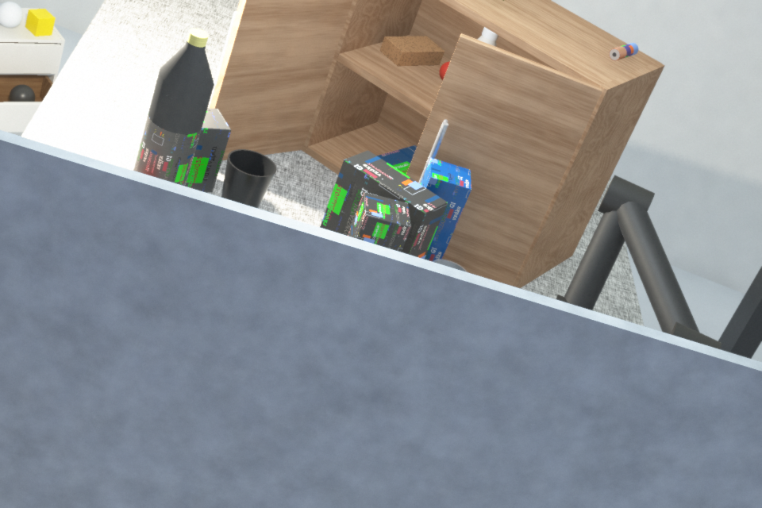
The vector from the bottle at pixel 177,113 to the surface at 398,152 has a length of 0.60 m.
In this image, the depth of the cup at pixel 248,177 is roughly 2.12 m.
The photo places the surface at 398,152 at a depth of 2.52 m.
